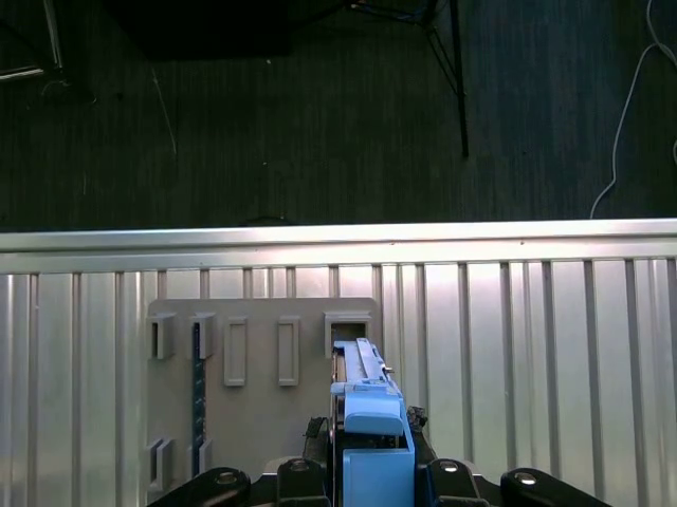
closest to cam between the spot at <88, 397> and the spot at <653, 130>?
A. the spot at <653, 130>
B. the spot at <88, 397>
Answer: B
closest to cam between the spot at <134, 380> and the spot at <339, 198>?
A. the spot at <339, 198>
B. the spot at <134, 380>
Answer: B
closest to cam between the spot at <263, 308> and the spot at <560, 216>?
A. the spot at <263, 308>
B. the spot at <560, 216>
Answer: A
